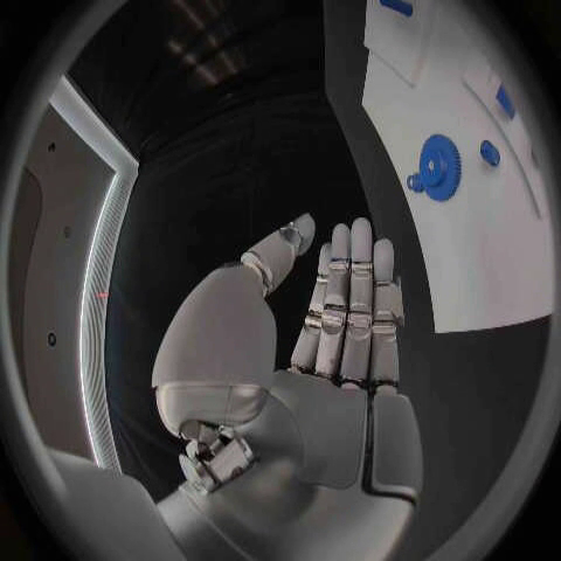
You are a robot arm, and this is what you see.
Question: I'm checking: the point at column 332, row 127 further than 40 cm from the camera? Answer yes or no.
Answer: Yes

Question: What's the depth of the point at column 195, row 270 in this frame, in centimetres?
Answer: 72.9 cm

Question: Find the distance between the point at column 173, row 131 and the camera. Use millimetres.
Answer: 950 mm

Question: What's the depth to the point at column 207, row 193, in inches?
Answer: 31.4 in

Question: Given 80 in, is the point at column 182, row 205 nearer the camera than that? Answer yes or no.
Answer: Yes

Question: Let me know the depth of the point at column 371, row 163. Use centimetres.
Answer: 28.2 cm

